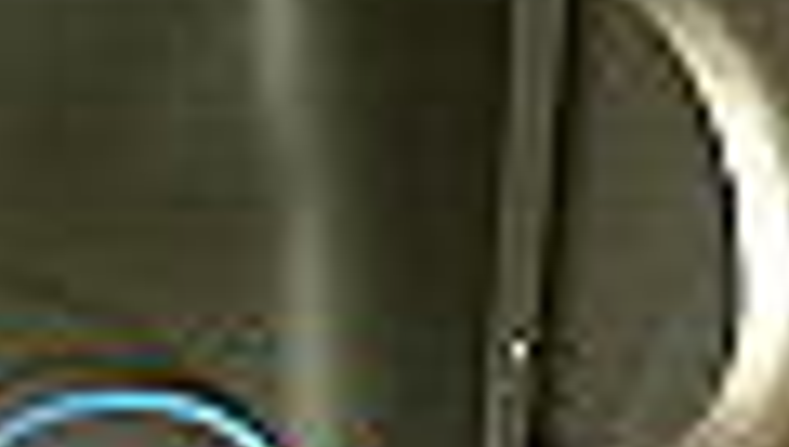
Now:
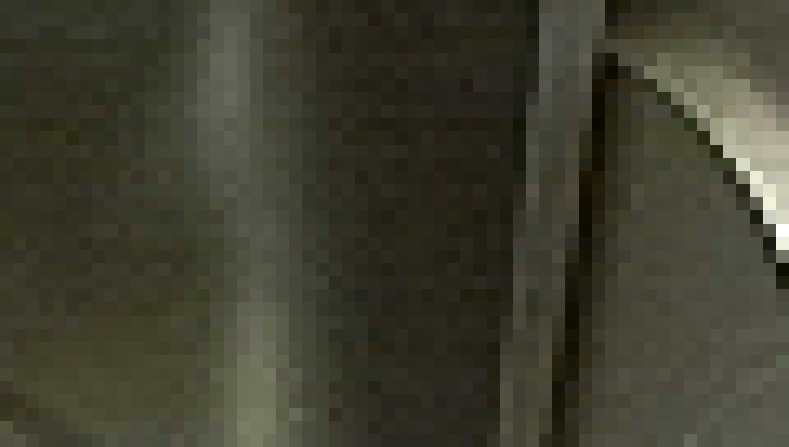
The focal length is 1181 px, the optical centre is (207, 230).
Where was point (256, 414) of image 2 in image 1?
[302, 278]
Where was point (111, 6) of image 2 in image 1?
out of view
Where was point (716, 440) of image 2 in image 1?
[669, 276]
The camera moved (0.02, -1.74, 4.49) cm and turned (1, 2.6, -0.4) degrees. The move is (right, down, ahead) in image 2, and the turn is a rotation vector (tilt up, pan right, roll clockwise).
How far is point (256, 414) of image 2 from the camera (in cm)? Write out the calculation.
Match in image 1: (302, 278)
Lens distortion: small
With the camera's turn undone = (302, 278) rotated by (-1, -2.6, 0.4) degrees = (248, 299)
Disparity in y = 299 - 414 = -115 px
Pixels from centre = 299 - 230 = 69 px
Depth = (focal length * move down - pixels from centre * move ahead) / disparity = (1181 * (-1.74) - 69 * 4.49) / (-115) = (-2054.94 - 309.81) / (-115) = -2364.75 / (-115) = 20.6 cm
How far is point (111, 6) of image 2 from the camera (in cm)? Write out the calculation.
Match in image 1: out of view, so can't triangulate
Estimated depth ≈ 17.8 cm
